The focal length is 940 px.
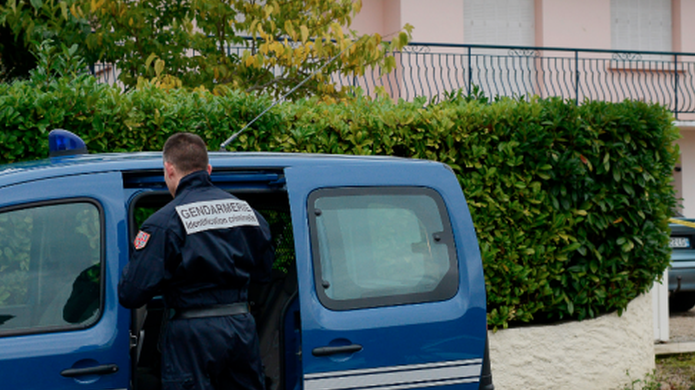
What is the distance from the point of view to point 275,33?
790 centimetres

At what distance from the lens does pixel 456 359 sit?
4.26 m

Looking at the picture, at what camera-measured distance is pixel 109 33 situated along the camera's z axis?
25.3 feet

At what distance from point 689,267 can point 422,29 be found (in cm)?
682

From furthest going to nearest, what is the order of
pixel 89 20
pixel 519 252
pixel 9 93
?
pixel 89 20, pixel 519 252, pixel 9 93

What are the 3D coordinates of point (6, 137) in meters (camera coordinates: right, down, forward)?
(-1.96, -0.33, 5.48)

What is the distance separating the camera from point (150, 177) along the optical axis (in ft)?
13.6

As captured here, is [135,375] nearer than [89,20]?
Yes

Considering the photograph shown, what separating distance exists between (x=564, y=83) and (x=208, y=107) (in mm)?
12313

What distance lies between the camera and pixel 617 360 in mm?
7138

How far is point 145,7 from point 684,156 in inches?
542

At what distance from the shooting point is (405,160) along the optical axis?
177 inches

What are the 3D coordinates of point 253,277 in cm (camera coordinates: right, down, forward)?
(-39, 35, 397)

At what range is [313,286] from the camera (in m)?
4.06

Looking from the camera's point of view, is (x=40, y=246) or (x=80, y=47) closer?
(x=40, y=246)

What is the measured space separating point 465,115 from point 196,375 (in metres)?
3.56

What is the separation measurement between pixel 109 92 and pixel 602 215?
12.0 ft

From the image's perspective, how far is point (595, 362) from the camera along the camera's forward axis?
707 centimetres

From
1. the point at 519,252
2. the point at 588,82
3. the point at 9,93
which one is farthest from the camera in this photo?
the point at 588,82

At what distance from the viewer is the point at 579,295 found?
274 inches

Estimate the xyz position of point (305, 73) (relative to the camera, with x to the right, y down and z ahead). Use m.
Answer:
(-0.36, -1.06, 8.15)

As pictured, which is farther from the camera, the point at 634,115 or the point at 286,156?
the point at 634,115

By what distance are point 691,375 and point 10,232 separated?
619cm
